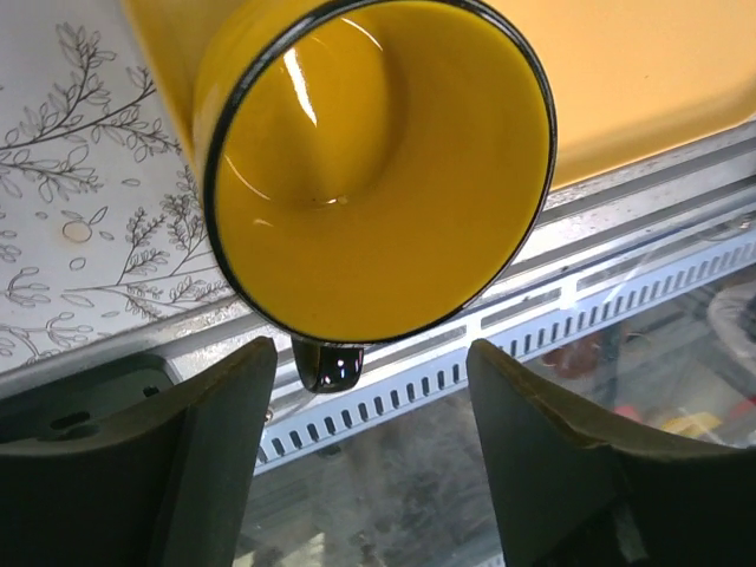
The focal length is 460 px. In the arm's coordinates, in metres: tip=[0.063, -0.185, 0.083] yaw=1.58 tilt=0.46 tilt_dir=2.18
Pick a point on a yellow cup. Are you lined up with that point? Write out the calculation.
Yellow cup: pixel (373, 135)
Going straight down, the gripper lands at: (369, 346)
Offset right in the image ≈ 0.025 m
Offset up in the image ≈ 0.048 m
Image right, in the arm's axes = (cos(yaw), sin(yaw)) = (cos(1.58), sin(1.58)) = (-0.009, 1.000)
Image up, in the arm's axes = (-sin(yaw), cos(yaw)) = (-1.000, -0.009)
Move = offset right × image right + offset up × image up = 0.025 × (-0.009, 1.000) + 0.048 × (-1.000, -0.009) = (-0.048, 0.025) m
New position = tip + move = (0.063, -0.185) + (-0.048, 0.025) = (0.015, -0.160) m
Distance to move = √((-0.048)² + 0.025²) = 0.054 m
Lined up (within 0.02 m)? 0.054 ≥ 0.02, so no
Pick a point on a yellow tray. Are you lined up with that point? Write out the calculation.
Yellow tray: pixel (652, 76)
Going straight down, the gripper lands at: (369, 346)
Offset right in the image ≈ 0.178 m
Offset up in the image ≈ 0.058 m
Image right, in the arm's axes = (cos(yaw), sin(yaw)) = (cos(1.58), sin(1.58)) = (-0.009, 1.000)
Image up, in the arm's axes = (-sin(yaw), cos(yaw)) = (-1.000, -0.009)
Move = offset right × image right + offset up × image up = 0.178 × (-0.009, 1.000) + 0.058 × (-1.000, -0.009) = (-0.060, 0.177) m
New position = tip + move = (0.063, -0.185) + (-0.060, 0.177) = (0.003, -0.008) m
Distance to move = √((-0.060)² + 0.177²) = 0.187 m
Lined up (within 0.02 m)? 0.187 ≥ 0.02, so no
